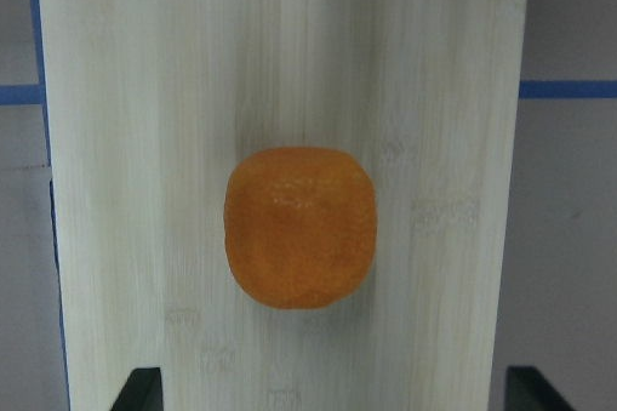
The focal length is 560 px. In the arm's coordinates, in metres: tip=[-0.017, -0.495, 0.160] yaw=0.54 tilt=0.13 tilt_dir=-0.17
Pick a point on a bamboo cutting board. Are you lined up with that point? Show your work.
Bamboo cutting board: at (222, 26)
Spot straight below the gripper: (298, 282)
Error right in the picture ≈ -0.029 m
Error up in the picture ≈ 0.109 m
Picture right, in the arm's axes = (cos(yaw), sin(yaw)) = (cos(0.54), sin(0.54)) = (0.858, 0.514)
Picture up, in the arm's axes = (-sin(yaw), cos(yaw)) = (-0.514, 0.858)
Move = error right × picture right + error up × picture up = -0.029 × (0.858, 0.514) + 0.109 × (-0.514, 0.858) = (-0.081, 0.079) m
Goal = tip + move = (-0.017, -0.495) + (-0.081, 0.079) = (-0.098, -0.416) m
Length of the move = √((-0.081)² + 0.079²) = 0.113 m
Lined up (within 0.02 m)? 0.113 ≥ 0.02, so no
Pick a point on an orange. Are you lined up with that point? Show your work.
Orange: at (300, 211)
Spot straight below the gripper: (298, 282)
Error right in the picture ≈ 0.001 m
Error up in the picture ≈ 0.031 m
Picture right, in the arm's axes = (cos(yaw), sin(yaw)) = (cos(0.54), sin(0.54)) = (0.858, 0.514)
Picture up, in the arm's axes = (-sin(yaw), cos(yaw)) = (-0.514, 0.858)
Move = error right × picture right + error up × picture up = 0.001 × (0.858, 0.514) + 0.031 × (-0.514, 0.858) = (-0.015, 0.027) m
Goal = tip + move = (-0.017, -0.495) + (-0.015, 0.027) = (-0.032, -0.468) m
Length of the move = √((-0.015)² + 0.027²) = 0.031 m
Lined up (within 0.02 m)? 0.031 ≥ 0.02, so no
